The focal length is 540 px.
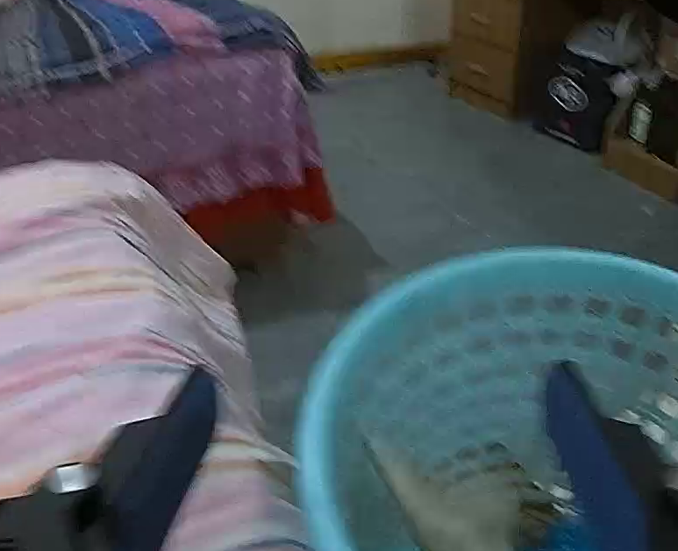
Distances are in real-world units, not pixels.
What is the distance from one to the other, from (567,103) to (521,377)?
163.9 centimetres

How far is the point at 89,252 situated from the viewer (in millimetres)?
304

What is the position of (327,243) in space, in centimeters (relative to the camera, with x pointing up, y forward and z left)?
(7.4, 125.0, 2.6)

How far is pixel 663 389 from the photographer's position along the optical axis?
0.281m

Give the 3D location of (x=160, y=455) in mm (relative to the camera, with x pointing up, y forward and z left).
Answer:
(-30, 83, 30)

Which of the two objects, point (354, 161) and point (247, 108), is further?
point (354, 161)

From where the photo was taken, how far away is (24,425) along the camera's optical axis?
0.638ft

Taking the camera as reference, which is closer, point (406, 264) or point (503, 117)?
point (406, 264)

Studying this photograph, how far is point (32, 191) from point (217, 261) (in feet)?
0.679

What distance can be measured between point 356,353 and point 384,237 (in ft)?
3.436

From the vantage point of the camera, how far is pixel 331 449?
7.40 inches

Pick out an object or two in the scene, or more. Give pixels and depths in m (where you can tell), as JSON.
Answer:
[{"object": "light blue mesh basket", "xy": [431, 309]}, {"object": "crumpled grey paper", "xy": [467, 519]}, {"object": "pink striped bed", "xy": [28, 274], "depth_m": 0.277}]

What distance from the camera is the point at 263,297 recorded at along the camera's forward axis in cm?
108.3

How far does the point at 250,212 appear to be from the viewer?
38.72 inches

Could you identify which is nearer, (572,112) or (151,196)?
(151,196)

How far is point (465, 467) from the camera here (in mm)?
349

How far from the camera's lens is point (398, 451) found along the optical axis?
293mm

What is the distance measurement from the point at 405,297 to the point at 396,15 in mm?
2524
